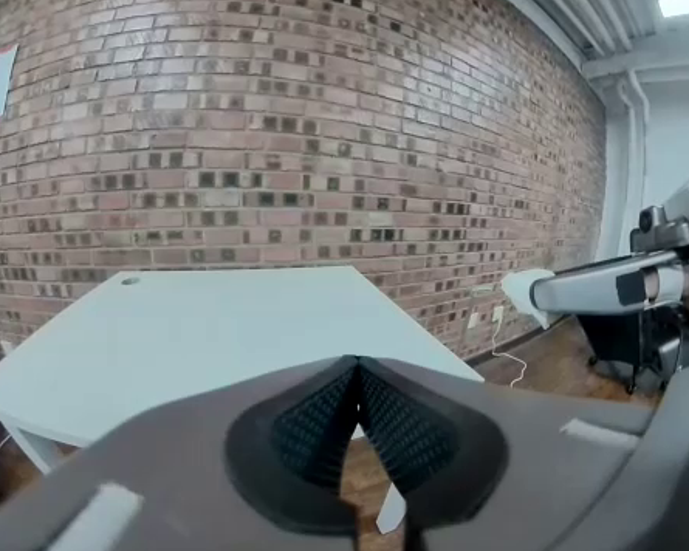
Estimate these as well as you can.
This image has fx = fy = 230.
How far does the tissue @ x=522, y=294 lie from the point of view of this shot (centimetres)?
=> Approx. 14.8 cm.
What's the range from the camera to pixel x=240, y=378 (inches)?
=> Approx. 12.2 in.
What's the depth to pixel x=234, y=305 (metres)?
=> Approx. 0.509 m.
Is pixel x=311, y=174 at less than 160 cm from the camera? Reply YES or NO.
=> YES.
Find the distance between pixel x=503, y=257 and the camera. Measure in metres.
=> Approx. 1.167 m.
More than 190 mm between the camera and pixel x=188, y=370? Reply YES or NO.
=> YES.
